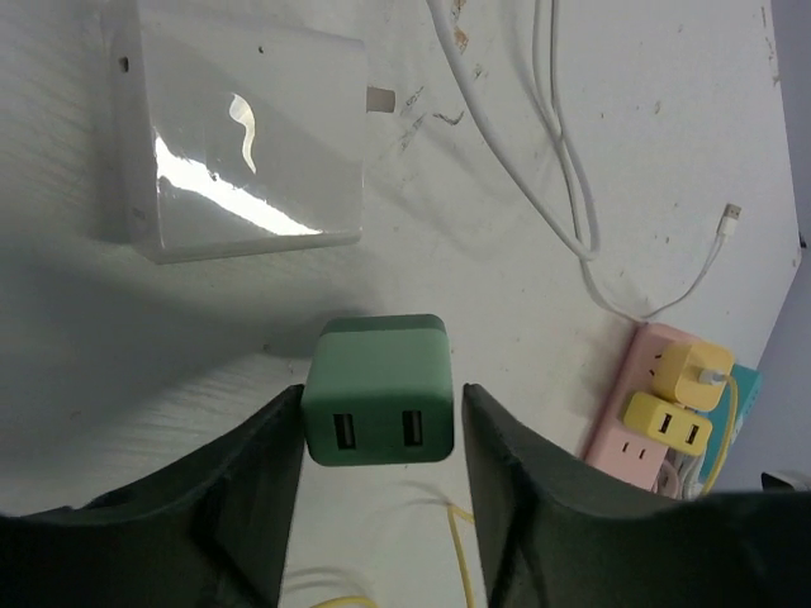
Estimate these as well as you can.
With the adapter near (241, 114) as the goal, is the required motion of the pink power strip to the left or to the right in the image? left
With respect to the yellow USB cube near (672, 424), where is the green USB cube near (378, 392) in depth from the camera: farther or closer? closer
How does the green USB cube near (378, 392) compare with the pink power strip in distance from the camera? Answer farther or closer. closer
In the wrist camera image, does the adapter need to be moved right or left to be at the yellow USB cube near (672, 424)? right
